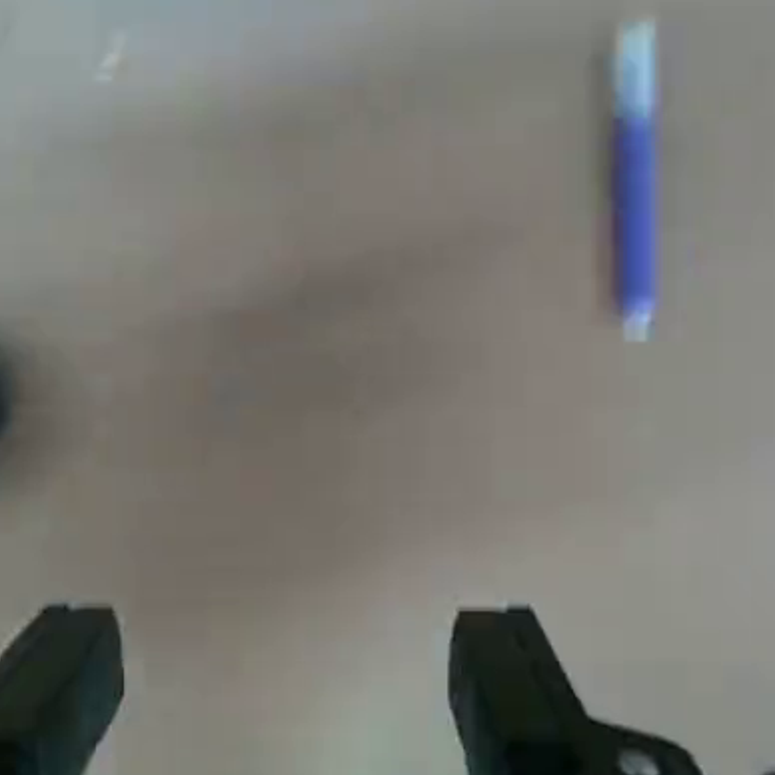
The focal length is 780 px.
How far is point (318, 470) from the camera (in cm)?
40.8
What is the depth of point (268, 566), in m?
0.43
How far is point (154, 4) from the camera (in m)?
0.30
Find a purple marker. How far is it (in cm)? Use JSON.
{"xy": [636, 164], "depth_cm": 35.1}
